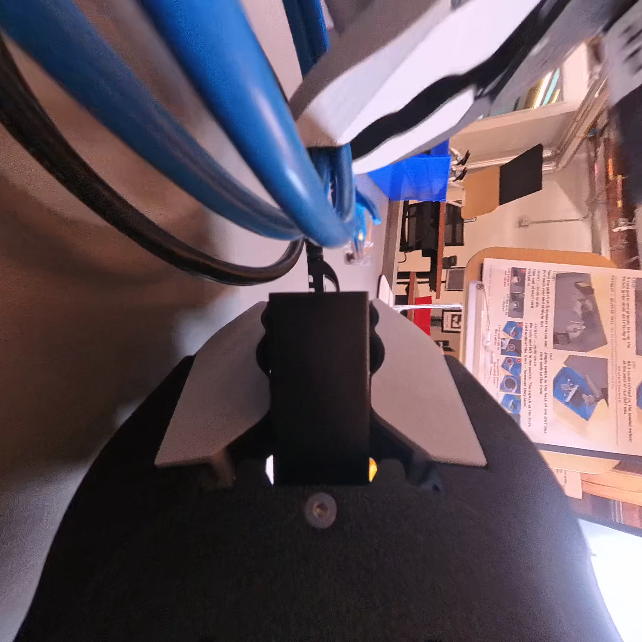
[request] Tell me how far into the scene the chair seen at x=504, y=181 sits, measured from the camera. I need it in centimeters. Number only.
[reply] 181.7
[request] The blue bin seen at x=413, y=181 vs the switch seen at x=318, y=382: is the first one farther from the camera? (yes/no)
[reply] Yes
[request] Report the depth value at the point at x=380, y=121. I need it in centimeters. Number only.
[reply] 10.8
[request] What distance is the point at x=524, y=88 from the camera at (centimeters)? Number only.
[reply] 13.0
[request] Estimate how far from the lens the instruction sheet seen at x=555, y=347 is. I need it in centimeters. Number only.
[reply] 42.3
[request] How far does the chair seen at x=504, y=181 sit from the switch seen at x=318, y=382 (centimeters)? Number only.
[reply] 235.0
